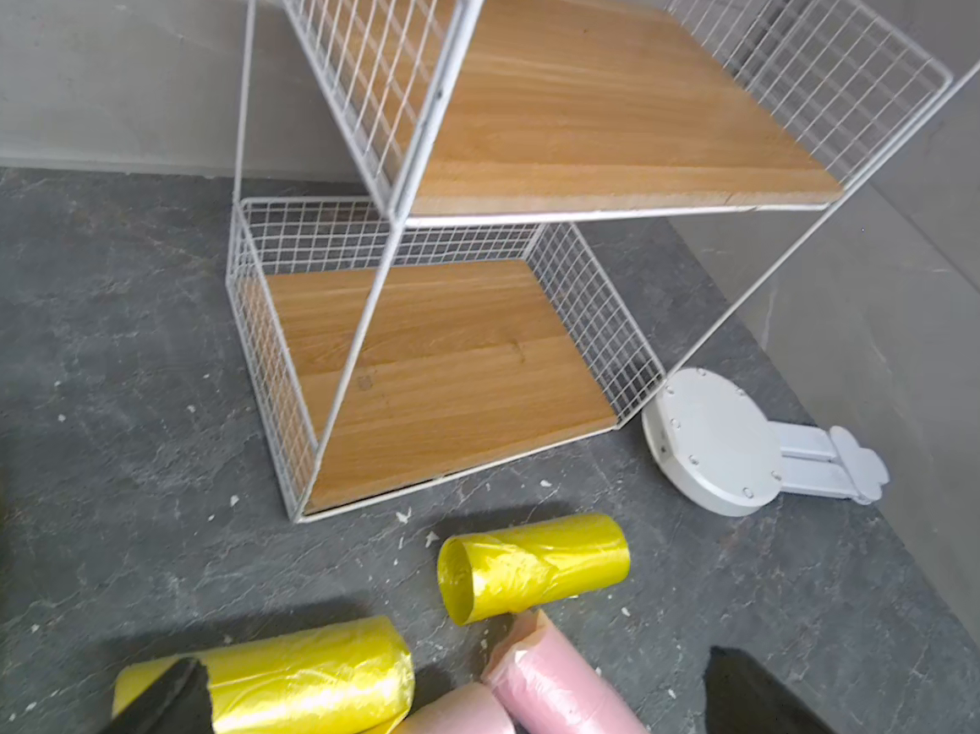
Query: If a sheet were pulled sideways across the picture so it covered the pale pink roll located at x=544, y=683 before the shelf-side yellow roll located at x=320, y=687, which side would it come from, right or left?
Options: left | right
Result: right
Query: Which has fewer pixel columns between it and the image's right edge: the shelf-side yellow roll located at x=320, y=687 or the pale pink roll located at x=544, y=683?
Options: the shelf-side yellow roll | the pale pink roll
Result: the pale pink roll
